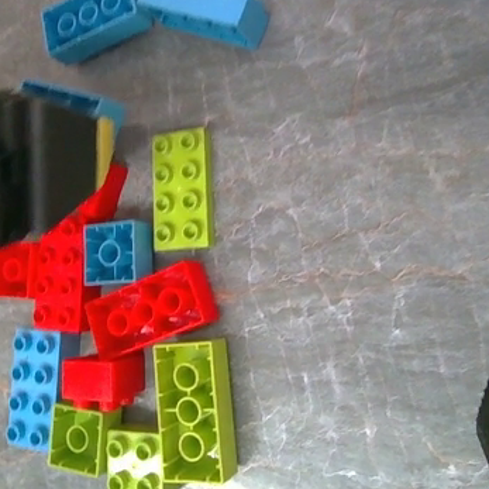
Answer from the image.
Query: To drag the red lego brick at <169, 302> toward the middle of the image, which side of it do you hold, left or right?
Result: right
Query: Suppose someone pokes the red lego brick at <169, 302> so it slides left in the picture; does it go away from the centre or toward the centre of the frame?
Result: away from the centre
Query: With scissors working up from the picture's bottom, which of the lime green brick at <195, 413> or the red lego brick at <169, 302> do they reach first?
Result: the lime green brick
